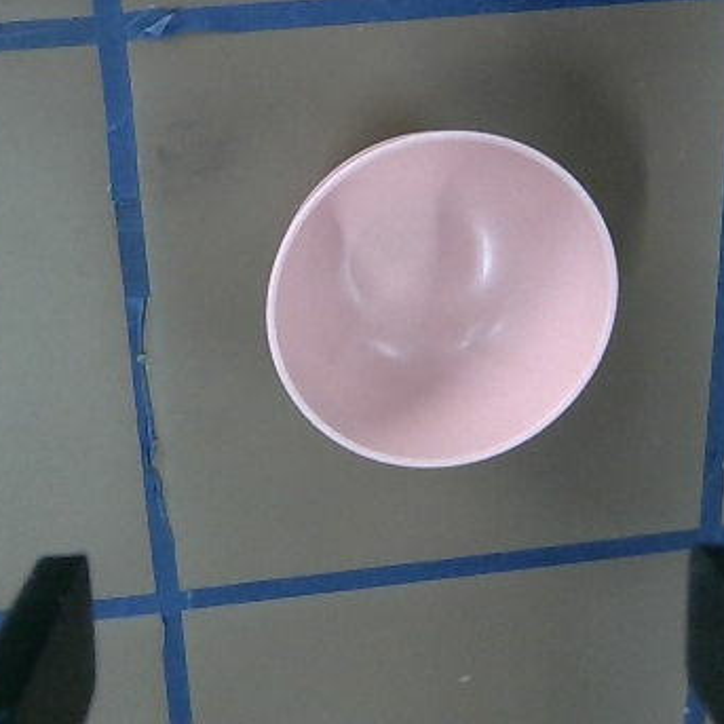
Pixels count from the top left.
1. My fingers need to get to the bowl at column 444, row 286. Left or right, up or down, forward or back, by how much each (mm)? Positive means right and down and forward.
(38, -10, 219)
